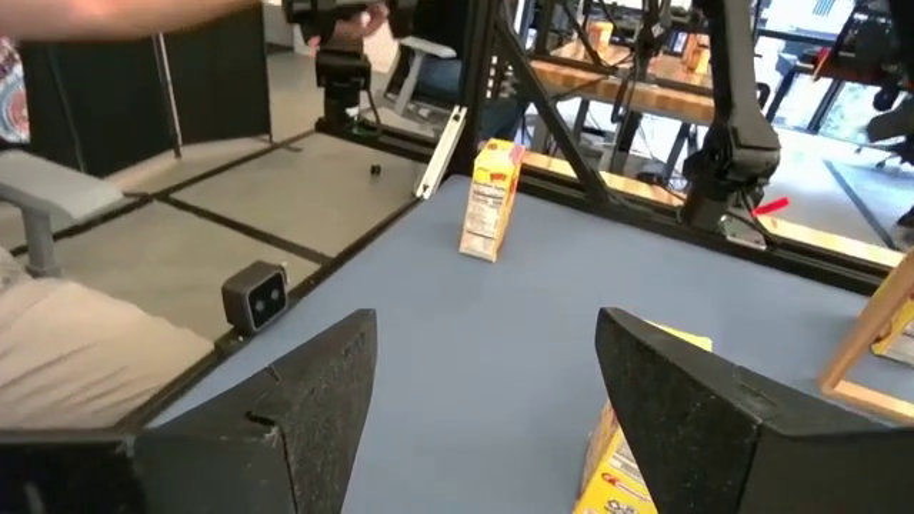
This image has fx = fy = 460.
how far the yellow box near x=500, y=159 from gripper fingers
No need to be exact. Answer: 402mm
